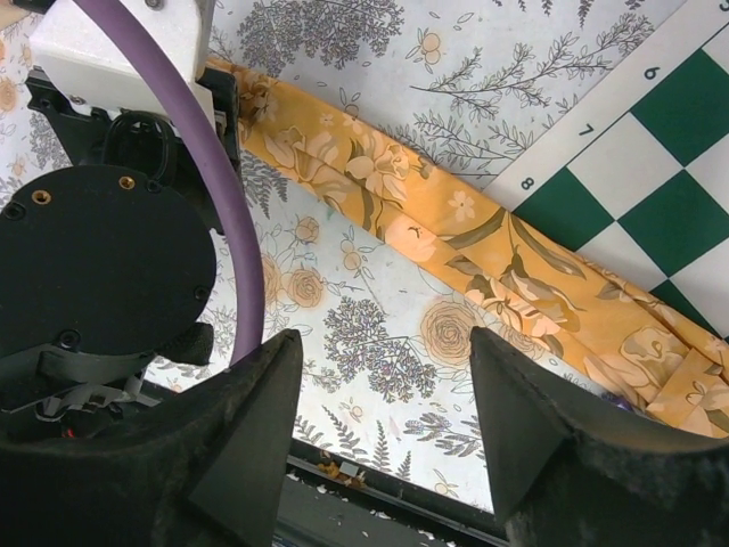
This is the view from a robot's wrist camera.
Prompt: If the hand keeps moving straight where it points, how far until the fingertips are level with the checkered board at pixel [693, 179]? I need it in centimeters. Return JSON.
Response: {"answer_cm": 9.8}

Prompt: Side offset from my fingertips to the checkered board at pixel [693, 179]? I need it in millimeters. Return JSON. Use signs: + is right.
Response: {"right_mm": 142}

